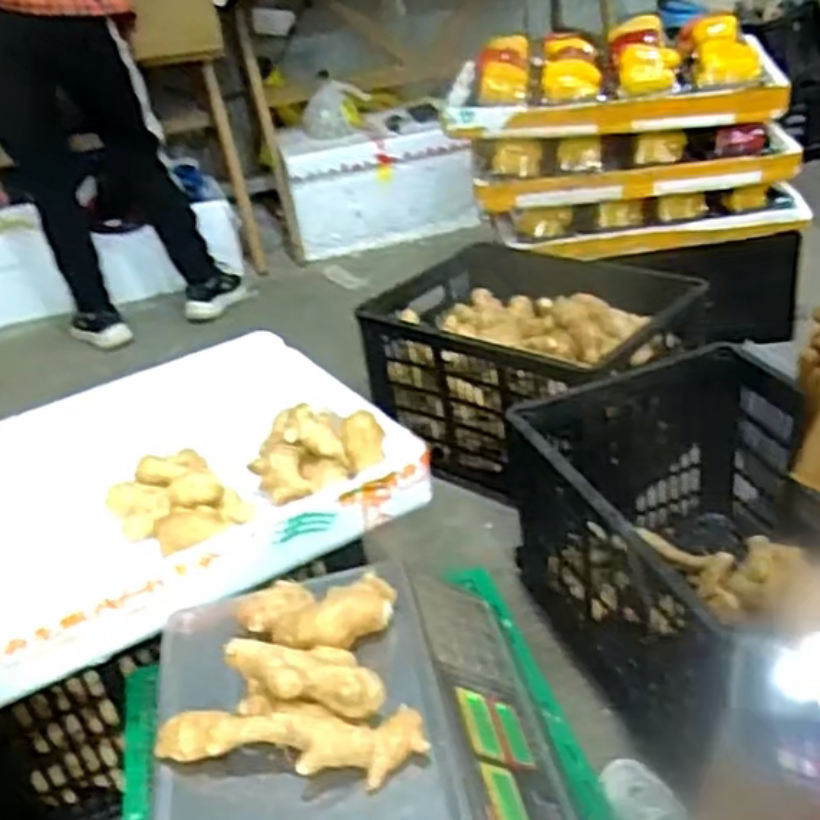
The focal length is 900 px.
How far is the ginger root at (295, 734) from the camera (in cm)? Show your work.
Edge pixels: (157, 732), (428, 751)
Actual size ≈ 20.1 cm
Size in the image = sqrt((428 - 157)^2 + (751 - 732)^2) = 272 px
Distance from the camera = focal length * actual size / size in the image = 900 * 20.1 / 272 = 66.5 cm
